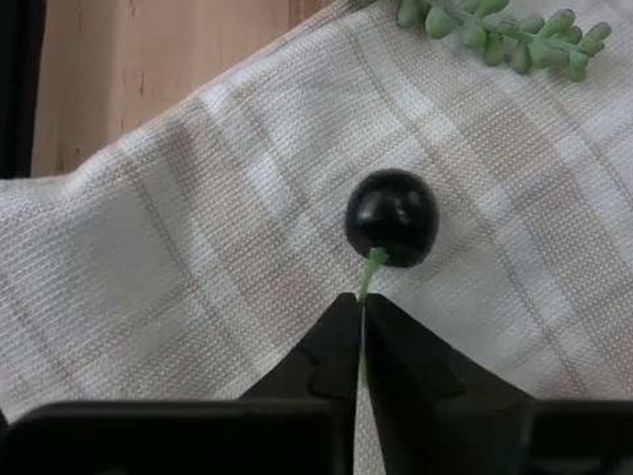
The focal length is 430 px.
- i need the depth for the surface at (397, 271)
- 4.6 in
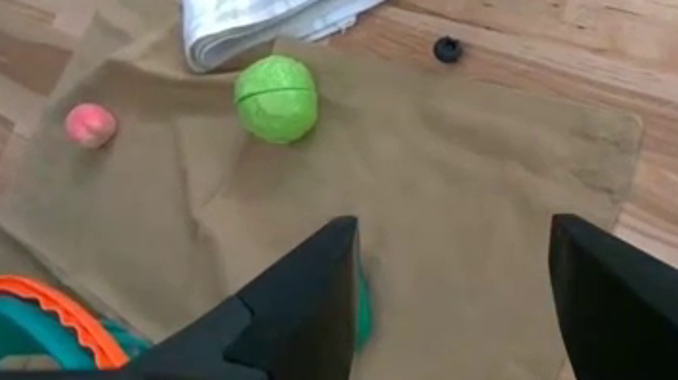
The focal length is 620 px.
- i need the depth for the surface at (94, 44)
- 20.4 in
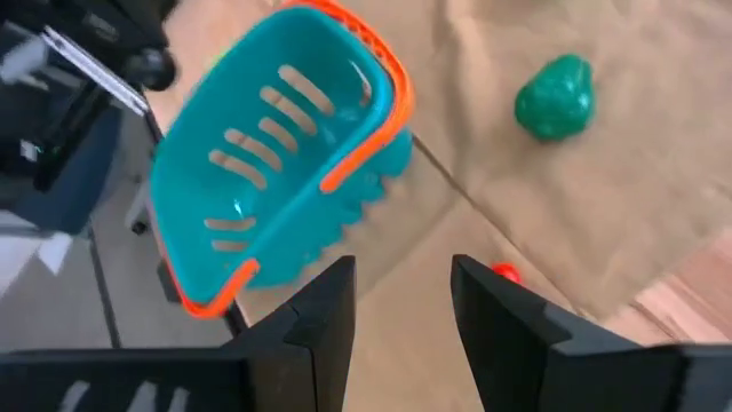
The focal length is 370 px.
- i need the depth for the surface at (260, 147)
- 14.7 in
